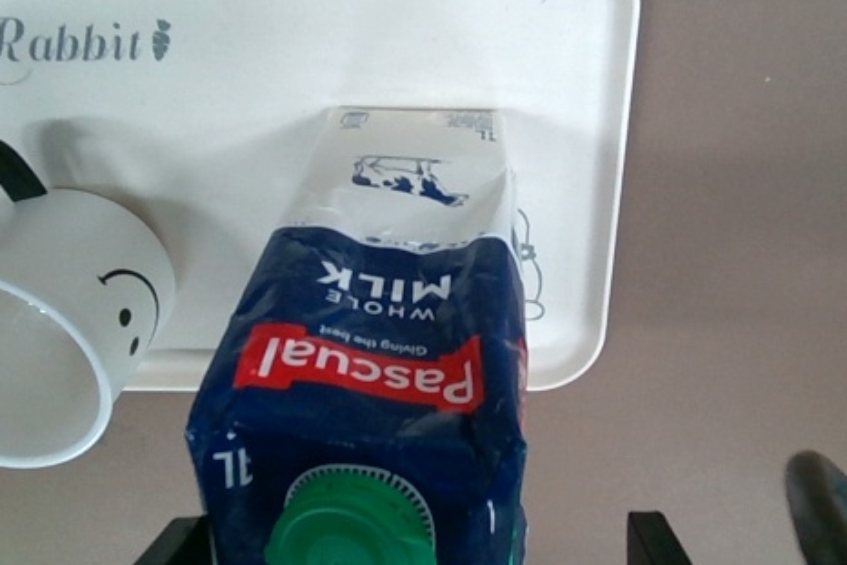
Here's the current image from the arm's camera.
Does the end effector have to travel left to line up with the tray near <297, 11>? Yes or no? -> Yes.
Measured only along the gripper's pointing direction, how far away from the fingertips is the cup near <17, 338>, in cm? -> About 15.6cm along the axis.
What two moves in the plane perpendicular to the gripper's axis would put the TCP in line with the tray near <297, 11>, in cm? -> Go 5.6cm to the left and 14.8cm up.
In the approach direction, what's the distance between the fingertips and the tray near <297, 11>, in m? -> 0.136m from the fingertips.
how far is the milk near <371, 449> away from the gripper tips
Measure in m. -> I'd put it at 0.037m.
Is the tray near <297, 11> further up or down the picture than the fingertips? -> The tray near <297, 11> is further up in the picture.
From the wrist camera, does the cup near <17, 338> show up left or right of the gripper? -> Looks like left.
